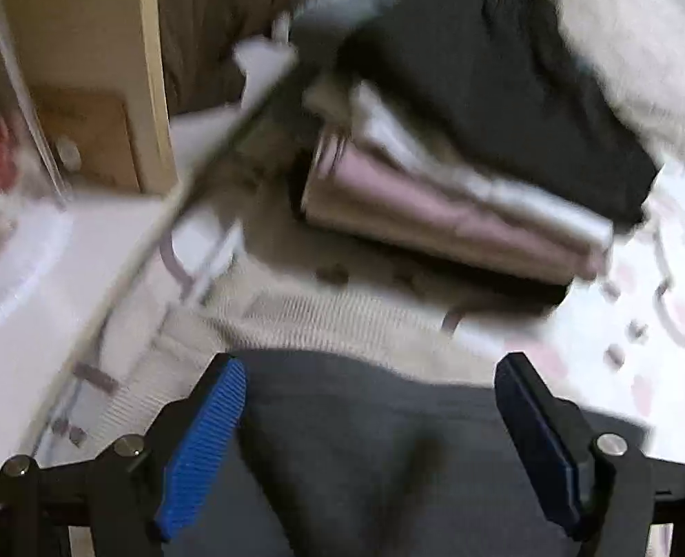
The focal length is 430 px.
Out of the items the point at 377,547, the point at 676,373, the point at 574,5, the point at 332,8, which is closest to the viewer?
the point at 377,547

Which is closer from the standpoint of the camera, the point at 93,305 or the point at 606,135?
the point at 93,305

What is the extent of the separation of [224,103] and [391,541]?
39.1 cm

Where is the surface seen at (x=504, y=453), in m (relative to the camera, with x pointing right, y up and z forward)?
(0.055, -0.061, 0.130)

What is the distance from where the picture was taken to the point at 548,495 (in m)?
0.070

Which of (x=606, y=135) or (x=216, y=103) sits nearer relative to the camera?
(x=606, y=135)

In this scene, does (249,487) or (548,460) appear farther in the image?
(249,487)

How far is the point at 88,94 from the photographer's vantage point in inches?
9.15

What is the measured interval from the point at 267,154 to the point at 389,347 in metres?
0.283

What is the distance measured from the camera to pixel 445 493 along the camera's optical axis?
12.0 cm

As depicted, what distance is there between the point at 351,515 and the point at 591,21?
0.856 m

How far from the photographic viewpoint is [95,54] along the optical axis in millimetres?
209

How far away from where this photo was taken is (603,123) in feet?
0.953

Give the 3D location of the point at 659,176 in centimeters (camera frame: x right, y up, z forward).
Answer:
(54.7, 16.6, 56.3)

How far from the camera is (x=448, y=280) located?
13.76 inches

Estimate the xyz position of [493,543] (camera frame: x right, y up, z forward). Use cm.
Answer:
(4.9, -9.0, 11.5)

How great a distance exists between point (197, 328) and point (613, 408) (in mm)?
333

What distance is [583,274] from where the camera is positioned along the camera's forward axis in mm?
287

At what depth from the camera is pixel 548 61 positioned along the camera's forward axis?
0.307 meters

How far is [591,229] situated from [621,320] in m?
0.170

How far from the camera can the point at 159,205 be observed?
29.5 centimetres

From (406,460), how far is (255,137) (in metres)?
0.349

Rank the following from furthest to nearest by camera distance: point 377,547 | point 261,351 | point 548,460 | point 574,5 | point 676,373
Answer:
1. point 574,5
2. point 676,373
3. point 261,351
4. point 377,547
5. point 548,460
